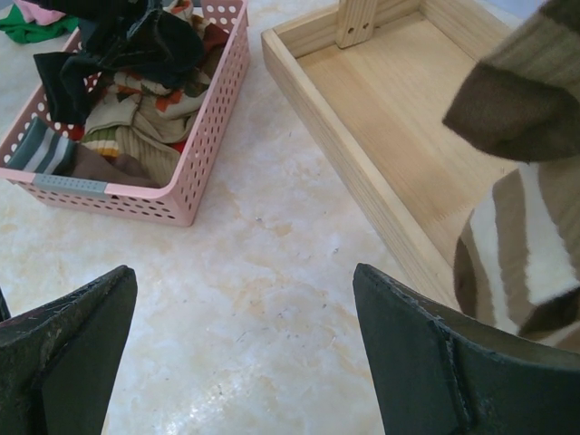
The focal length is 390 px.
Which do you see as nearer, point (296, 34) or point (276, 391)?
point (276, 391)

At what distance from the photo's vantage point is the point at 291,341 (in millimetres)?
349

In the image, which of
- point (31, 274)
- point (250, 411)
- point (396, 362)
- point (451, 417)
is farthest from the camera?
point (31, 274)

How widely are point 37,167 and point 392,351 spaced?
422mm

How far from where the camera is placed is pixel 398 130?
1.480 ft

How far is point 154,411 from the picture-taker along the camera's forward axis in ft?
1.067

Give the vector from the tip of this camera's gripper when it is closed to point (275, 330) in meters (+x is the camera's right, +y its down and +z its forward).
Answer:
(0.003, 0.081, 0.206)

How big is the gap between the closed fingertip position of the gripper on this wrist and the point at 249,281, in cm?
23.5

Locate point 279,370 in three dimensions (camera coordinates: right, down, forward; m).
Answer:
(-0.010, 0.132, 0.337)

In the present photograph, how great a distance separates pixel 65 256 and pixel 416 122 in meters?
0.415

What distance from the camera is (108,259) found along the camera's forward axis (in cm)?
39.9

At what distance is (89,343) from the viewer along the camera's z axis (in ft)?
0.327

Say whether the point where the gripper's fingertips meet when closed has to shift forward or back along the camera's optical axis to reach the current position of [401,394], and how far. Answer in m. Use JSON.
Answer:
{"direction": "back", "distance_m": 0.041}

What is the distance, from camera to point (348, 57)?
513mm

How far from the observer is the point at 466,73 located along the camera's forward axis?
1.594 feet

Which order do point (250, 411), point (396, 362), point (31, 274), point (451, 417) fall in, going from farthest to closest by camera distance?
1. point (31, 274)
2. point (250, 411)
3. point (396, 362)
4. point (451, 417)

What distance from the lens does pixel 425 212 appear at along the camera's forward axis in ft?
1.306

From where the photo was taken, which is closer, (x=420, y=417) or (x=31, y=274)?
(x=420, y=417)

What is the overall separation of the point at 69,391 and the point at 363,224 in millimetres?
339

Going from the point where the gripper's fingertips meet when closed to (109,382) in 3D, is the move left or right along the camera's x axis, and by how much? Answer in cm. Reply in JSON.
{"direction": "left", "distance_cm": 3.9}

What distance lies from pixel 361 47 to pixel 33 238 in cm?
46.7

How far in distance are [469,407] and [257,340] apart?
293mm

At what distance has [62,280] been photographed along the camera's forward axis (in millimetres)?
390

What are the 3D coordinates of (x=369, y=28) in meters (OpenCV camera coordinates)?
(0.100, -0.241, 0.509)

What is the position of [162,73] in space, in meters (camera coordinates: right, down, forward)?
(-0.138, -0.156, 0.414)

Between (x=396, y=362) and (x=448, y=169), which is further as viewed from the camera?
(x=448, y=169)

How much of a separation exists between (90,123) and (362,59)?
1.131 feet
